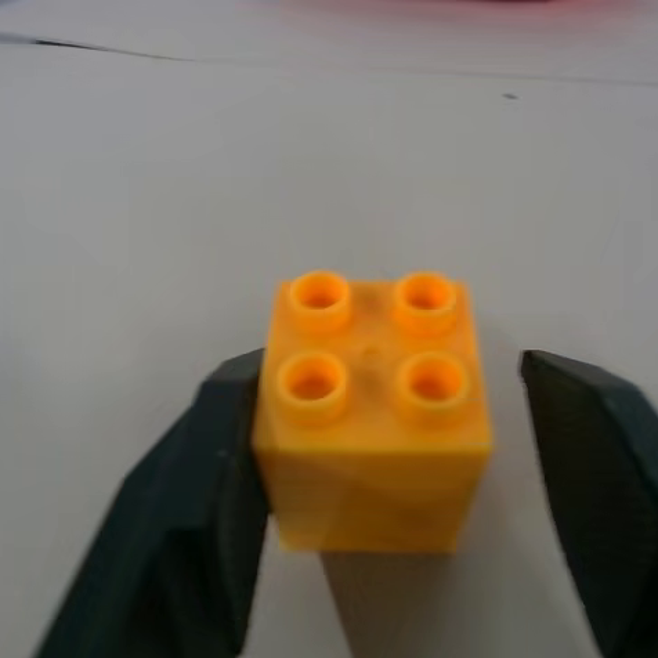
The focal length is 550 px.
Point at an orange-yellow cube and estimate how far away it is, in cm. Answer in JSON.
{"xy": [372, 436], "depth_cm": 6.9}
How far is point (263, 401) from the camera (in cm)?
7.9
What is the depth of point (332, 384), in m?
0.078
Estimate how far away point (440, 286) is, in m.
0.083
